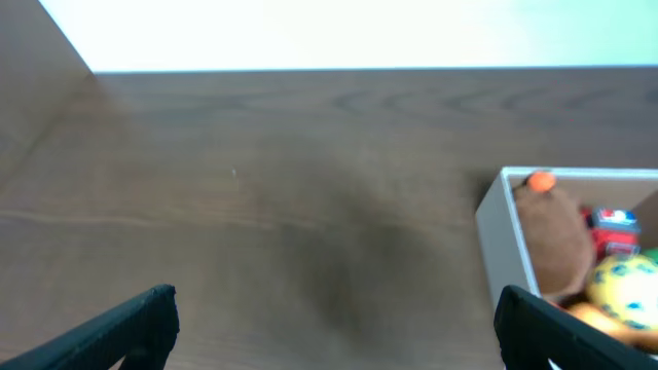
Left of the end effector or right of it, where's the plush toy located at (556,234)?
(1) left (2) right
(2)

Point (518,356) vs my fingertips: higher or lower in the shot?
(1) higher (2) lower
(2)

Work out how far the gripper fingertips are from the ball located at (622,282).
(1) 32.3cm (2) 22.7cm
(1)

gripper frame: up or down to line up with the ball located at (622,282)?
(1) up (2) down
(2)

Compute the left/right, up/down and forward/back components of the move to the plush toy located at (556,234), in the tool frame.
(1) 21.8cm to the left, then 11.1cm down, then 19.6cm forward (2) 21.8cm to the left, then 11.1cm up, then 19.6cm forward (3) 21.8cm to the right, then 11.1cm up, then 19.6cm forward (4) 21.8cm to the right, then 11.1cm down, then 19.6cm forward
(4)

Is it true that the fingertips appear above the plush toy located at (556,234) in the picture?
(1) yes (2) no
(2)

